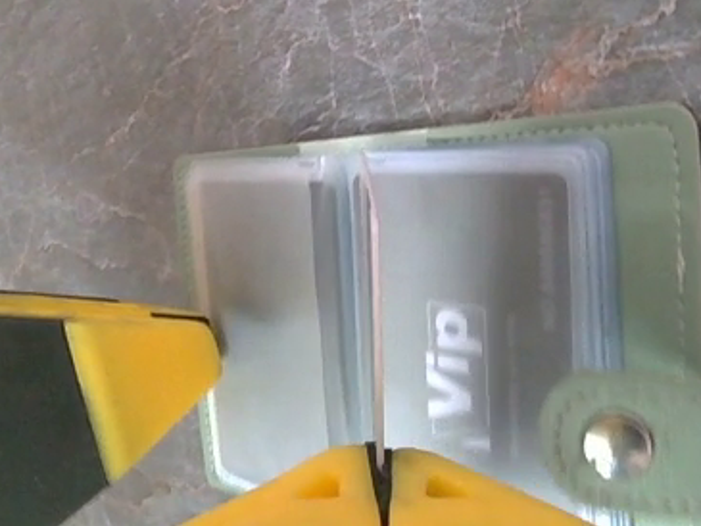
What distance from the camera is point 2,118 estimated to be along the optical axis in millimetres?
335

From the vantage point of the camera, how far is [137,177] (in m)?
0.259

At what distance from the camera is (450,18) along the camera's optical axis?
0.513ft

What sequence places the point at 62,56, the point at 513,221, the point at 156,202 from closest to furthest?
the point at 513,221 → the point at 156,202 → the point at 62,56

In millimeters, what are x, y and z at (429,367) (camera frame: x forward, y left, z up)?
(163, -17, -22)

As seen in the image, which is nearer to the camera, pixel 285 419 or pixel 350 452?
pixel 350 452

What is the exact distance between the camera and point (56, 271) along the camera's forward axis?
318 millimetres

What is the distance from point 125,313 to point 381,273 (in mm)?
80

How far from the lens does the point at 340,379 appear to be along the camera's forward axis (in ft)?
0.603

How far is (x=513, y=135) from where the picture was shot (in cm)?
15.0

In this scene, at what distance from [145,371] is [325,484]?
99 millimetres

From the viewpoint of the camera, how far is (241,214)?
0.682ft

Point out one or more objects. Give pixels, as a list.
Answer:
- thin pale leaf (375, 308)
- metal snap (617, 448)

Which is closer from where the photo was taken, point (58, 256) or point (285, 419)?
point (285, 419)

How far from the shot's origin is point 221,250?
216 mm

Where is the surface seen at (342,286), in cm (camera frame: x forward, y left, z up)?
(17.8, 0.2, -0.5)

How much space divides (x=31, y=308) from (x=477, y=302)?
0.357 feet

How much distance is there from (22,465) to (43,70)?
19.2 cm
